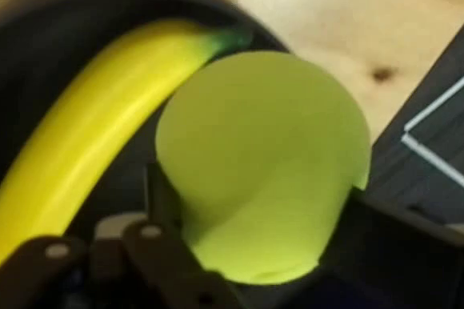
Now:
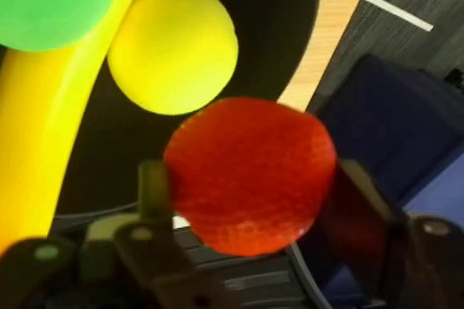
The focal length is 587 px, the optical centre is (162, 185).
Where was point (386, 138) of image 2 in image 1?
hidden
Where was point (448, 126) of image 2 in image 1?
out of view
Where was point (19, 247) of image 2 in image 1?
on the gripper
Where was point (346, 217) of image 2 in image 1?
on the gripper
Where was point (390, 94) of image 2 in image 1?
hidden
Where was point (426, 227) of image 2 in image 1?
on the gripper
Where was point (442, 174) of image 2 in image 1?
out of view
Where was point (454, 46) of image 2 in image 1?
out of view
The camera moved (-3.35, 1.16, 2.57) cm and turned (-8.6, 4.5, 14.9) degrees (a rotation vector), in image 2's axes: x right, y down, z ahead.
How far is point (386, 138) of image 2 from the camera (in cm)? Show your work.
Match in image 1: hidden, so can't triangulate
Depth: about 153.4 cm
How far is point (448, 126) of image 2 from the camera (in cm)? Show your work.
Match in image 1: out of view, so can't triangulate
Depth: about 141.7 cm
